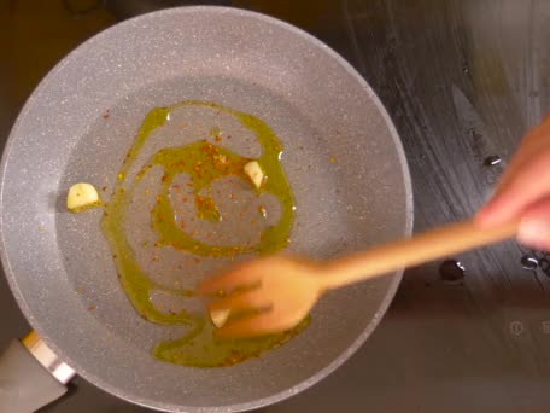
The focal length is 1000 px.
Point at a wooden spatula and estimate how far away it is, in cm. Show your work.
Position in the image: (309, 279)
Opposite edges: (210, 310), (516, 224)
Apparent span = √((516 − 210)² + (310 − 224)²) = 318 px
Actual span ≈ 20.5 cm
Depth = focal length × actual span ÷ apparent span = 1000 × 20.5 ÷ 318 = 64.5 cm
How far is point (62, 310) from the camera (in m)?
0.676
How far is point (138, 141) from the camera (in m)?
0.716
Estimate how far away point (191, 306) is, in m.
0.686
